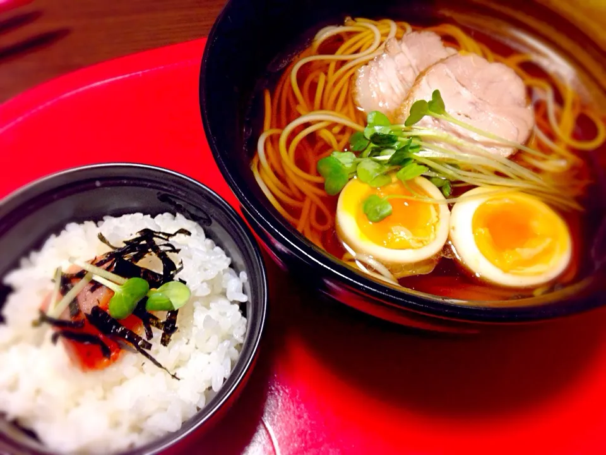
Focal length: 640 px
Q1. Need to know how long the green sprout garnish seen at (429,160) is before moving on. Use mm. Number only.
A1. 100

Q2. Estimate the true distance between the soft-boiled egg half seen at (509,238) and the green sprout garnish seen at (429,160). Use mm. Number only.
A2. 42

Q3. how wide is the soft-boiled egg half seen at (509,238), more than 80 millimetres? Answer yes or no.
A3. No

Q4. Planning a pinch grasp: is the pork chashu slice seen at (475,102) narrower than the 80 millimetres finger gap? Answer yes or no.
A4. Yes

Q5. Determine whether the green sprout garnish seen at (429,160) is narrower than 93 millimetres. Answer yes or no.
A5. Yes

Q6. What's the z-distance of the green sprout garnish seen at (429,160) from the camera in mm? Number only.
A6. 249

